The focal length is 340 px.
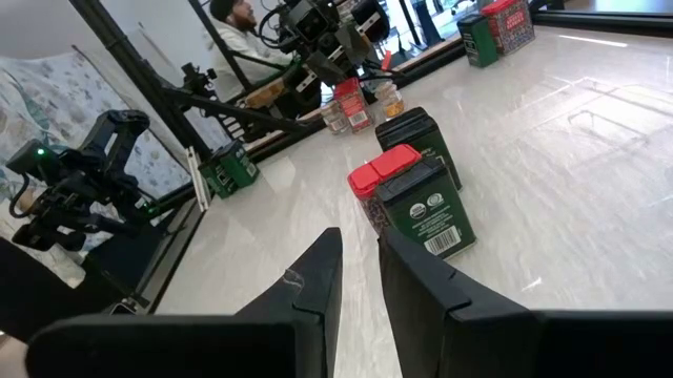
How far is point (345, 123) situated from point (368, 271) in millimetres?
381

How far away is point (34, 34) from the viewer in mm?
2384

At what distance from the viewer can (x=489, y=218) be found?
307mm

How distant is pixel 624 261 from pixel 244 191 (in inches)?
23.35

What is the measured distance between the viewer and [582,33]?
1.676 feet

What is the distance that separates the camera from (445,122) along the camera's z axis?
1.627ft

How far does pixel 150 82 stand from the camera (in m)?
0.73

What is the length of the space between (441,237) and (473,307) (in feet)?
0.74

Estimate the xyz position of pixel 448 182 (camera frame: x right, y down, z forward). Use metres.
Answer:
(0.086, -0.005, 0.256)

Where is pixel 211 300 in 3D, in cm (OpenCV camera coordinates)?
(-15.0, 13.8, 42.0)

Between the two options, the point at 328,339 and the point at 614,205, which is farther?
the point at 614,205

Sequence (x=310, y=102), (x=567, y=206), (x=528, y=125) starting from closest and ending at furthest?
(x=567, y=206) < (x=528, y=125) < (x=310, y=102)

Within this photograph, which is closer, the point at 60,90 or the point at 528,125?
the point at 528,125

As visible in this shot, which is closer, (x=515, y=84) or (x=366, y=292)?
(x=366, y=292)

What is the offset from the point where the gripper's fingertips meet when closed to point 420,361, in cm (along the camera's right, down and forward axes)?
(0.8, 1.9, -3.6)

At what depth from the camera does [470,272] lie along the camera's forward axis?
27.2cm

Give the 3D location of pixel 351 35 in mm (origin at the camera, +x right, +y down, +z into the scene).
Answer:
(26, -225, 502)

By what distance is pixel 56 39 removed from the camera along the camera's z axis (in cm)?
244.0

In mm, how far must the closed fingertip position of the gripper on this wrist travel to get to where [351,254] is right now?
257

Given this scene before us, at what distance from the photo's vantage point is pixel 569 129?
1.145 ft

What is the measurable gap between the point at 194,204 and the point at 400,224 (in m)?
0.63

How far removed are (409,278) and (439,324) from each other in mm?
15

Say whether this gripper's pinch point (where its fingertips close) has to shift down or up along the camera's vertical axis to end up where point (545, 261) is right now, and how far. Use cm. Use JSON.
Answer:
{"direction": "down", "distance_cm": 3.5}

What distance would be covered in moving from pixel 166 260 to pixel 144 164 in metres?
3.35

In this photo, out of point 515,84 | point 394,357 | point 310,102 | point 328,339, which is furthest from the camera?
point 310,102

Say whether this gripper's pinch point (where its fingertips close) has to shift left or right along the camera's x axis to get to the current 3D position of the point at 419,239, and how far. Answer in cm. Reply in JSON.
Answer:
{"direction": "right", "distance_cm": 5.8}

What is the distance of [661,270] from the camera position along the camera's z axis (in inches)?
8.12
